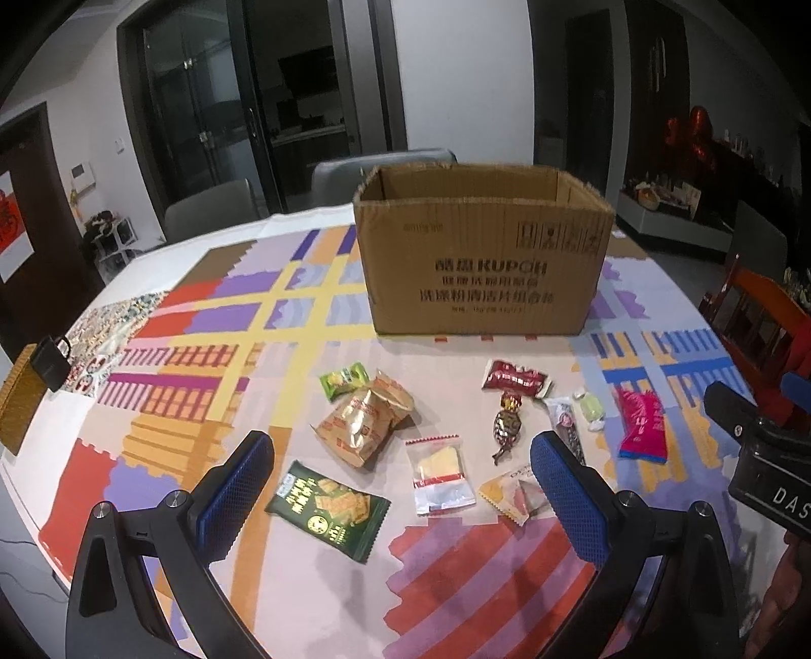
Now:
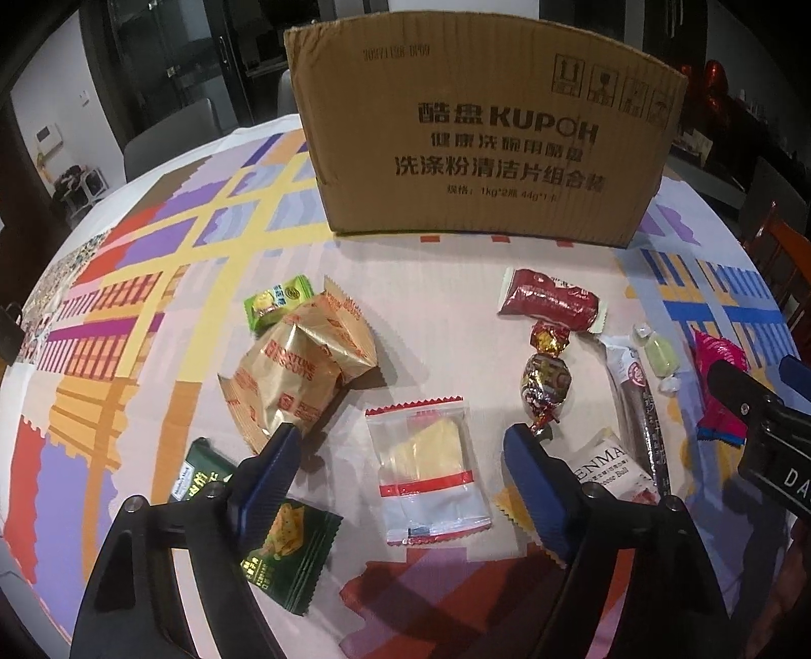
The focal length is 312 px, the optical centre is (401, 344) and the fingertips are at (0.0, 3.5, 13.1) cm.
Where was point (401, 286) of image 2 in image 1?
[423, 372]
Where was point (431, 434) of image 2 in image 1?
[441, 454]
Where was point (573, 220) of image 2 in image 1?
[535, 322]
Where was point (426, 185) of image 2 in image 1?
[439, 307]
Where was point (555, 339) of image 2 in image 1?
[513, 402]
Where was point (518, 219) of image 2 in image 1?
[498, 324]
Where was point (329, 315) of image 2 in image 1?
[383, 389]
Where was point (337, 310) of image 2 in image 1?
[387, 387]
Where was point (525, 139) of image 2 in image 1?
[500, 277]
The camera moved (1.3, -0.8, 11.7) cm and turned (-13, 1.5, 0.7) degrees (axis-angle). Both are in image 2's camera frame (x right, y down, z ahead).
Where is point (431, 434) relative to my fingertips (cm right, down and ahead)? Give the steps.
Match in image 1: (441, 454)
Lens distortion: too large to triangulate
Estimated depth ≈ 13.3 cm
Right of the camera ≈ 1.3 cm
Down from the camera ≈ 4.0 cm
Offset = (right, down, depth) - fingertips = (1.3, 4.0, 13.3) - (0.0, 3.5, 13.1) = (1.3, 0.5, 0.2) cm
Between the fingers? yes
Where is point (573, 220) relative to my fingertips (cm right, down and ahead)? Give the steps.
Match in image 1: (535, 322)
Lens distortion: too large to triangulate
Estimated depth ≈ 18.1 cm
Right of the camera ≈ 12.0 cm
Down from the camera ≈ -8.6 cm
Offset = (right, down, depth) - fingertips = (12.0, -8.6, 18.1) - (0.0, 3.5, 13.1) = (12.0, -12.1, 5.0) cm
Between the fingers? no
